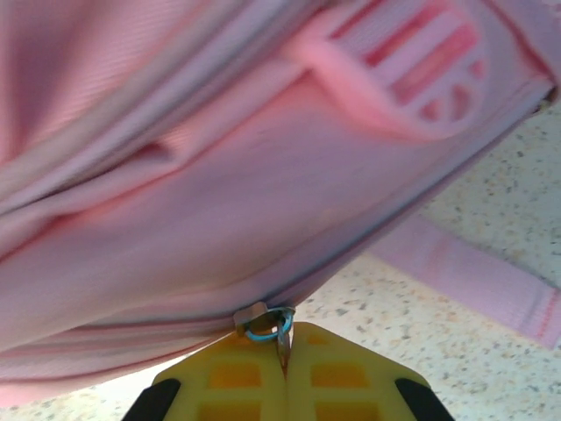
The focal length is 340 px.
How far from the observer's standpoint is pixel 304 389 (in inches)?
2.36

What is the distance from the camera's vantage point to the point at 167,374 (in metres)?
0.065

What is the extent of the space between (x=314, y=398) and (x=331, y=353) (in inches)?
0.61

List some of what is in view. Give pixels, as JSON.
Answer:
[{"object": "blue ring", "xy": [263, 326]}]

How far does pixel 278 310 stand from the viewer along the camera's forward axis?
0.086 meters

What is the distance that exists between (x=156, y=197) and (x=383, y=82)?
0.054 metres

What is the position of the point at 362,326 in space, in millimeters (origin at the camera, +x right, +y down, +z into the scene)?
(36, 50, 152)

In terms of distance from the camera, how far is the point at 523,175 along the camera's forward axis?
0.499 feet

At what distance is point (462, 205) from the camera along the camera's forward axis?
0.497 ft

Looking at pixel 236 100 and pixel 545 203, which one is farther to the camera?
pixel 545 203

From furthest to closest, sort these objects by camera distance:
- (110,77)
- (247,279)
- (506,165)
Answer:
(506,165) → (247,279) → (110,77)

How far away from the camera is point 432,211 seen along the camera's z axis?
0.151m

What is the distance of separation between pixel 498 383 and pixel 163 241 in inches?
6.55

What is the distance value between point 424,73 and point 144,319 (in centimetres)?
8.5

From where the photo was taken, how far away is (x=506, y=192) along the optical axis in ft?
0.499

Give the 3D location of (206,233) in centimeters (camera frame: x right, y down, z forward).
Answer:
(-1.6, 0.4, 7.3)

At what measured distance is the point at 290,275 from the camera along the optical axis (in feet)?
0.288
